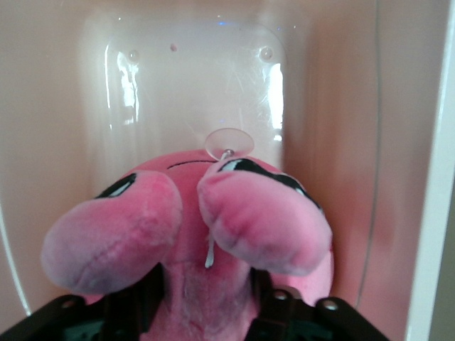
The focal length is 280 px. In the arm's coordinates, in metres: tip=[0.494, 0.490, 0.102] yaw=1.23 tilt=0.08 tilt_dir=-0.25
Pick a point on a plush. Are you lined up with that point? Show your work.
Plush: at (214, 213)
Where the gripper would land: (211, 271)
Gap right in the image ~ 0.004 m
Gap up in the image ~ 0.050 m
Image right, in the arm's axes = (cos(yaw), sin(yaw)) = (cos(1.23), sin(1.23)) = (0.334, 0.942)
Image up, in the arm's axes = (-sin(yaw), cos(yaw)) = (-0.942, 0.334)
Move = gap right * image right + gap up * image up = 0.004 * (0.334, 0.942) + 0.050 * (-0.942, 0.334) = (-0.046, 0.020) m
Target = tip + move = (0.494, 0.490) + (-0.046, 0.020) = (0.448, 0.510) m
Length of the move = sqrt((-0.046)**2 + 0.020**2) = 0.050 m
Lined up (within 0.02 m)? 0.050 >= 0.02, so no
